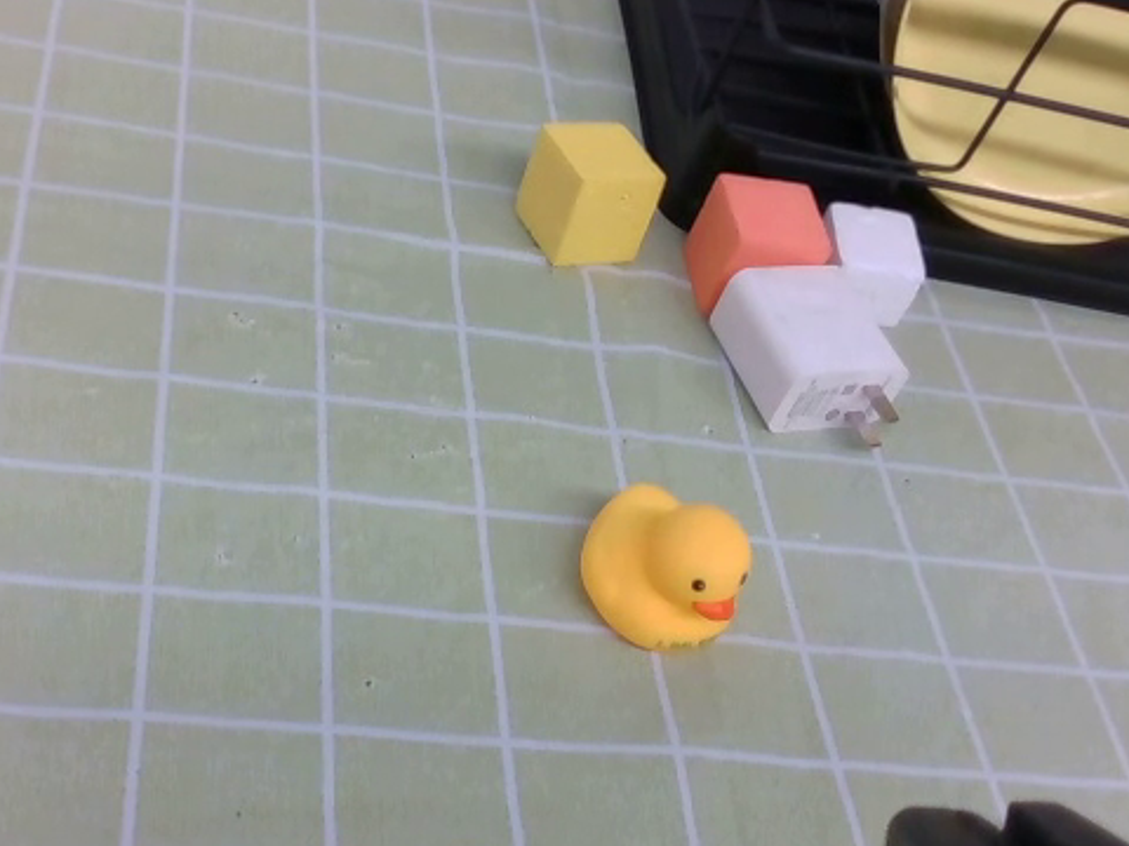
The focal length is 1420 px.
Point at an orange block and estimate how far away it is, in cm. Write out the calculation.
Location: (758, 222)
Edges: (685, 257), (815, 201)
Span in pixels = sqrt((815 - 685)**2 + (257 - 201)**2) = 142 px
Real span ~ 4.8 cm
Distance = focal length * real span / span in pixels = 1420 * 4.8 / 142 = 48.0 cm
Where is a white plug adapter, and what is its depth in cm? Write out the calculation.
Location: (814, 363)
Edges: (766, 269), (853, 429)
Span in pixels = sqrt((853 - 766)**2 + (429 - 269)**2) = 182 px
Real span ~ 6.2 cm
Distance = focal length * real span / span in pixels = 1420 * 6.2 / 182 = 48.4 cm
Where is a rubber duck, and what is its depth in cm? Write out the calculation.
Location: (664, 558)
Edges: (636, 645), (685, 503)
Span in pixels = sqrt((685 - 636)**2 + (645 - 503)**2) = 150 px
Real span ~ 4.2 cm
Distance = focal length * real span / span in pixels = 1420 * 4.2 / 150 = 39.8 cm
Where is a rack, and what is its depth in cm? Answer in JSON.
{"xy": [763, 81], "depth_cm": 55.6}
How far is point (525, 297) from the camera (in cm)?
48.6
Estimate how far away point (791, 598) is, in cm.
43.1
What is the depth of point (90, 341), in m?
0.420
